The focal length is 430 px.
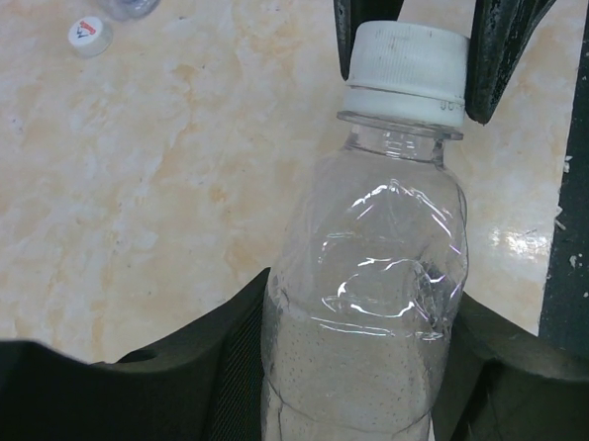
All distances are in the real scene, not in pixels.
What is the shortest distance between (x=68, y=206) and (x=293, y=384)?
285 millimetres

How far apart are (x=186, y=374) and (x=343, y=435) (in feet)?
0.152

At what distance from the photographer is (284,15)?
333 millimetres

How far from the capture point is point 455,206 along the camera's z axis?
0.095 metres

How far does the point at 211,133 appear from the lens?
313 millimetres

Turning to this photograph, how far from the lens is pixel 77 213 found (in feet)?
1.059

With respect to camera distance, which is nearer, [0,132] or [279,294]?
[279,294]

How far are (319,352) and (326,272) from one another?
0.67 inches

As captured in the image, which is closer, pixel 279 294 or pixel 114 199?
pixel 279 294

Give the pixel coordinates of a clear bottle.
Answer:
(370, 279)

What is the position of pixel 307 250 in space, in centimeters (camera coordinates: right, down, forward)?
(0.3, 0.7, 9.5)

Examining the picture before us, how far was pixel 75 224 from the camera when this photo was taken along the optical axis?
0.319 metres

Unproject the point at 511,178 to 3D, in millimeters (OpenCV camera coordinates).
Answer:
(128, -25, 238)

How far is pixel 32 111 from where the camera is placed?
14.73 inches

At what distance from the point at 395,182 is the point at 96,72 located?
349mm

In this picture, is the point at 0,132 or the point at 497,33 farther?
the point at 0,132

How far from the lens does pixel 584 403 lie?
0.047 metres

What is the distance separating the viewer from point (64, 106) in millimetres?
366
